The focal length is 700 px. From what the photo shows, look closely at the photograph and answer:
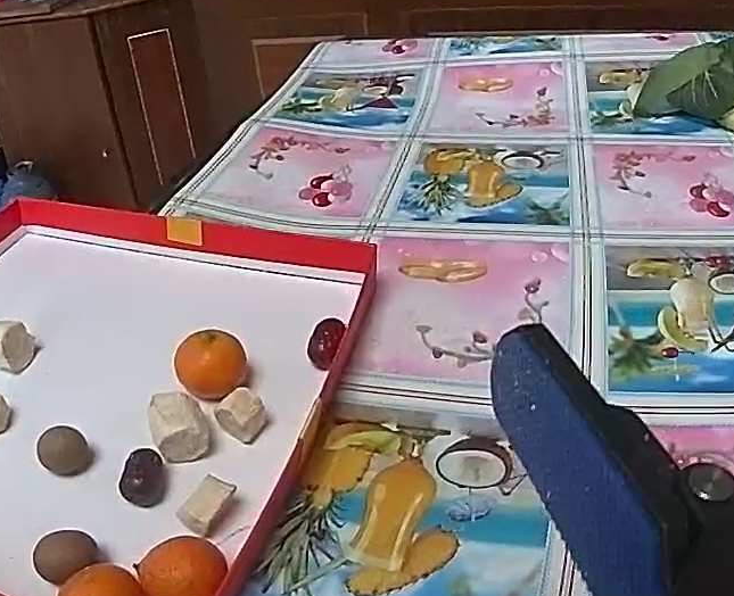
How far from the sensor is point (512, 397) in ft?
0.363

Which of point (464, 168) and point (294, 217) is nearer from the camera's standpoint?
point (294, 217)

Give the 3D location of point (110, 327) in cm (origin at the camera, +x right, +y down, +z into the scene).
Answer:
(-14.4, 2.0, 38.3)

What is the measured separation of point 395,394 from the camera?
0.351 metres

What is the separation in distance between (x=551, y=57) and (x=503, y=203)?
0.265 metres

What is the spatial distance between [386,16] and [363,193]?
1019 mm

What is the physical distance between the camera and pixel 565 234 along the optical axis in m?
0.450

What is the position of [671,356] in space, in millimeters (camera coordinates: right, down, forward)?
(163, 38, 350)

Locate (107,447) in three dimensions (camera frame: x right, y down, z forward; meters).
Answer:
(-0.117, 0.074, 0.310)

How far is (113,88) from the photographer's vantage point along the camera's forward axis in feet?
4.972

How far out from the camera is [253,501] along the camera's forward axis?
0.962ft

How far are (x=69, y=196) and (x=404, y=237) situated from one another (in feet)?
5.017

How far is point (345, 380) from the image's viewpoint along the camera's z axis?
1.187 ft

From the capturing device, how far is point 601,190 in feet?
1.611

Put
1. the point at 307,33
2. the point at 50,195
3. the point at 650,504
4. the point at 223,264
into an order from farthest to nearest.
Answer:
1. the point at 50,195
2. the point at 307,33
3. the point at 223,264
4. the point at 650,504

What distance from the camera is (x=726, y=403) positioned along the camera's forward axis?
317 mm

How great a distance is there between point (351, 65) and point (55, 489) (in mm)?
570

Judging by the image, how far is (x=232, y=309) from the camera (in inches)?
15.77

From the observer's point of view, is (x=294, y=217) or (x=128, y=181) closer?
(x=294, y=217)

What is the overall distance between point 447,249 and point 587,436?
36.5cm

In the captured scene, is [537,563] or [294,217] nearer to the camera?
[537,563]

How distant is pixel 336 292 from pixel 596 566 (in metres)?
0.332

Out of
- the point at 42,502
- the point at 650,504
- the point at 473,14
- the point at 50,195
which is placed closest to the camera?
the point at 650,504
